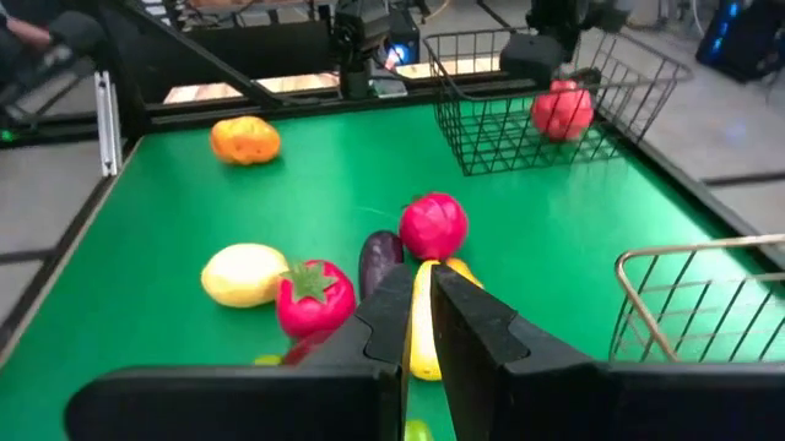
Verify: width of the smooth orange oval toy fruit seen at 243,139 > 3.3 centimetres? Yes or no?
Yes.
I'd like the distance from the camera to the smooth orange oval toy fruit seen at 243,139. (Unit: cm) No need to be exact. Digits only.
53
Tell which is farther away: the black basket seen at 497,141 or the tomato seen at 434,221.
black basket
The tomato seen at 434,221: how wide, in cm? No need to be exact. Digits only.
7
